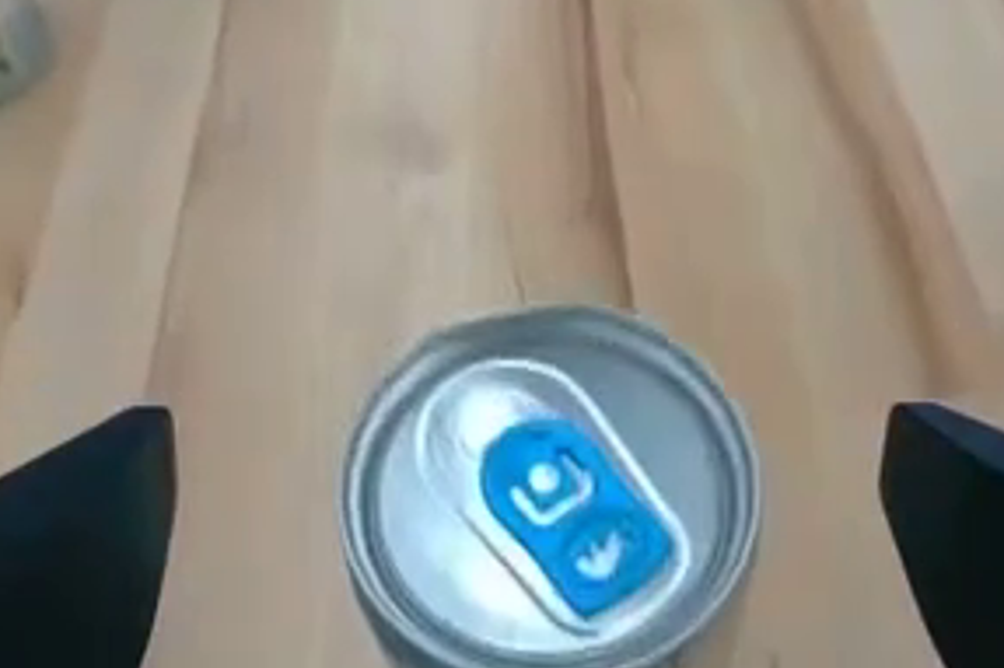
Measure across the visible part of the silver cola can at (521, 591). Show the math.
Actual size ≈ 4.5 cm
Endpoints: (355, 591), (739, 591)
Size in the image = 739 - 355 = 384 px
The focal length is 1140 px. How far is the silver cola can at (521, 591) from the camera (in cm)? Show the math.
Depth = focal length * actual size / size in the image = 1140 * 4.5 / 384 = 13.4 cm
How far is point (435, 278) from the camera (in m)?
0.334
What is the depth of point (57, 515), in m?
0.080
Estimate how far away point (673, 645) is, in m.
0.126
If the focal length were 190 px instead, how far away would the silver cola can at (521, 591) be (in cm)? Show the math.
Depth = focal length * actual size / size in the image = 190 * 4.5 / 384 = 2.2 cm
